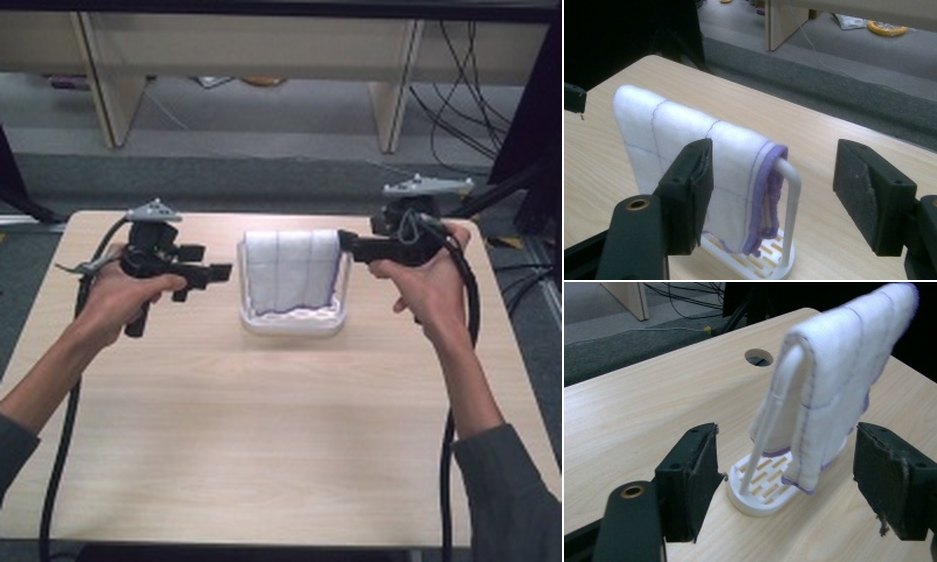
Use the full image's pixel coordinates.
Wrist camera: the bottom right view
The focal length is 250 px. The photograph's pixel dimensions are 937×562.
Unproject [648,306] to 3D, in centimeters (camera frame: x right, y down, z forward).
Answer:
(-64.6, -73.1, 164.6)

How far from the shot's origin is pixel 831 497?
0.283m

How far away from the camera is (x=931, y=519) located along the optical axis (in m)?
0.063

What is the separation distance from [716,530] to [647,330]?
1.504 m

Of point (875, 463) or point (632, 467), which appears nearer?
point (875, 463)

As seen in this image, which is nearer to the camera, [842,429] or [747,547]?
[842,429]

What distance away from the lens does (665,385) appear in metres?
0.357

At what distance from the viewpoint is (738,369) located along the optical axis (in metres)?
0.401

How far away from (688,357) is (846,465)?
28.5 cm

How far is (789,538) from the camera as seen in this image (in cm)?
24.8

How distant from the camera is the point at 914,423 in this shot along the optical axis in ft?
1.251

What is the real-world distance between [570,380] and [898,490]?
1.398 metres

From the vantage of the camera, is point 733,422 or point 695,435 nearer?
point 695,435

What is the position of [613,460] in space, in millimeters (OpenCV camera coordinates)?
(-144, 41, 276)

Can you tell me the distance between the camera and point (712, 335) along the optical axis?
5.080ft

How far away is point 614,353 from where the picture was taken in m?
1.322

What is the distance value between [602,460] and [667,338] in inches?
52.61
